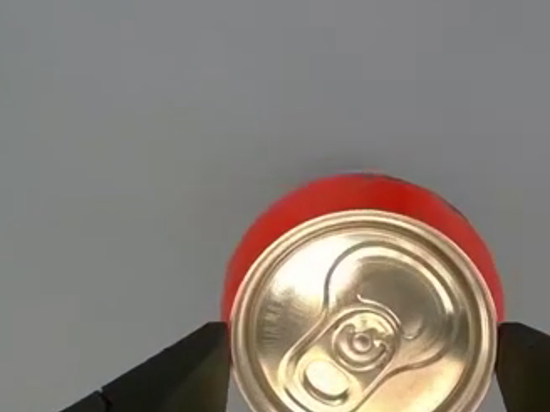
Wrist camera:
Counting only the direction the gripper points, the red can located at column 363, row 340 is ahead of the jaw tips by 9 mm.
